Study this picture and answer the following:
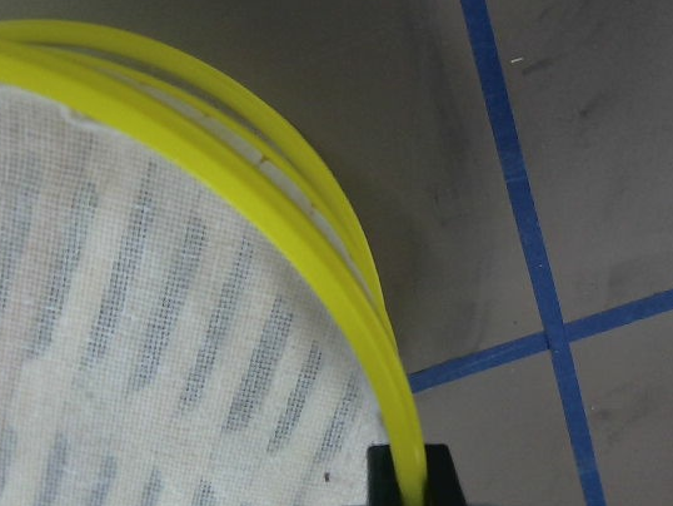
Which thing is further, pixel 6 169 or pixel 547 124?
pixel 547 124

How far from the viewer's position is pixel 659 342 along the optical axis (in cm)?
26.5

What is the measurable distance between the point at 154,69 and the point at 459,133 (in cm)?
12.4

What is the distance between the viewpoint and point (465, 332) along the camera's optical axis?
0.859 feet

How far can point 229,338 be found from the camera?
0.512 feet

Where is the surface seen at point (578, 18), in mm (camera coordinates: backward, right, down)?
(-236, 100, -97)

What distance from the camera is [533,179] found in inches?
9.80

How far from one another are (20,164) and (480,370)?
0.667 ft

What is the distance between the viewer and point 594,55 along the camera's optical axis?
0.784ft

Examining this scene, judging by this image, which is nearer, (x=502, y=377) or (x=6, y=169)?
(x=6, y=169)

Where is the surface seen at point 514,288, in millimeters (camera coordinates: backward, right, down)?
(-258, 81, 16)

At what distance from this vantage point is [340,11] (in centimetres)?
23.4

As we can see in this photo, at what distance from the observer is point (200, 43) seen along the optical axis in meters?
0.236

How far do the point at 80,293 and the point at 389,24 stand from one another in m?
0.158

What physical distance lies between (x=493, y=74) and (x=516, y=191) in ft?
0.164

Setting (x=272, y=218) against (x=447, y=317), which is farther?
(x=447, y=317)

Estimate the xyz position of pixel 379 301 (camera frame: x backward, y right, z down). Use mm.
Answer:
(-181, 14, 15)

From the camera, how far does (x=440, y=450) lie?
15.1 cm

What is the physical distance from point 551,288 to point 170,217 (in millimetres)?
180

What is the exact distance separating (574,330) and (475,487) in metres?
0.091

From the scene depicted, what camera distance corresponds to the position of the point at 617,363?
0.267 metres

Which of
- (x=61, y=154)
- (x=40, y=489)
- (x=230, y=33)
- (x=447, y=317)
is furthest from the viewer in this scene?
(x=447, y=317)

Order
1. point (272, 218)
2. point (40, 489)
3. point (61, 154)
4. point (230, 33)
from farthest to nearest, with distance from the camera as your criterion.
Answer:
point (230, 33)
point (40, 489)
point (61, 154)
point (272, 218)
